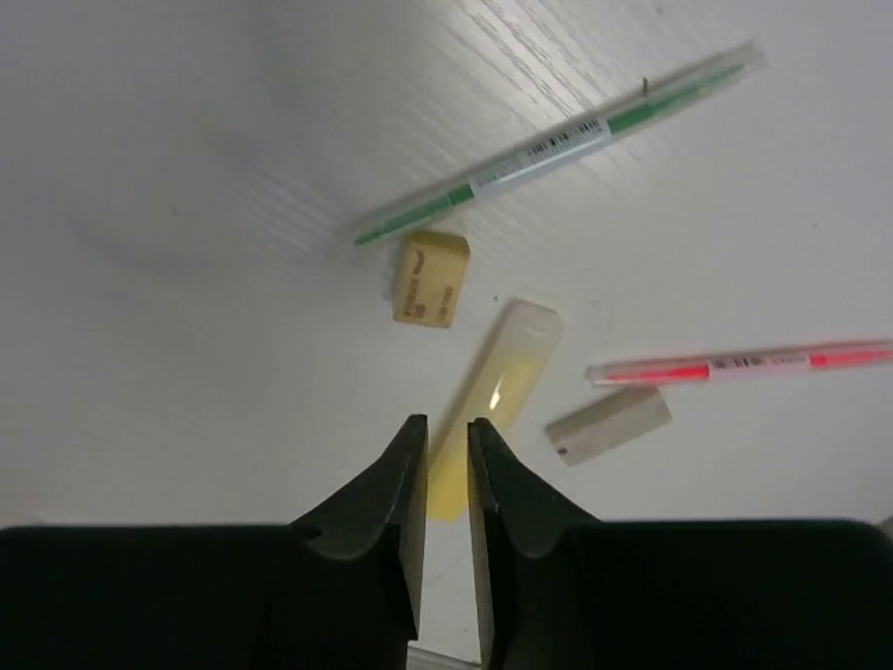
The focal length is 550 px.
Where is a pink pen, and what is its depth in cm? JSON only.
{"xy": [779, 362], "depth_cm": 24.6}
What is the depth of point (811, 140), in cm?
19.1
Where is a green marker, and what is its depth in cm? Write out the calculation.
Pixel: (583, 136)
Endpoints: (360, 246), (757, 48)
Apparent span = √((757 − 360)² + (246 − 48)²) = 444 px
Real span ≈ 14.4 cm
Distance = focal length × real span / apparent span = 550 × 14.4 / 444 = 17.8 cm
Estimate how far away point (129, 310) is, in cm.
20.1
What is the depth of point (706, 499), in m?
0.307
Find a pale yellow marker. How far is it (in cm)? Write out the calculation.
Pixel: (504, 380)
Endpoints: (461, 397), (509, 424)
Apparent span = √((509 − 461)² + (424 − 397)²) = 55 px
Real span ≈ 2.5 cm
Distance = focal length × real span / apparent span = 550 × 2.5 / 55 = 25.0 cm
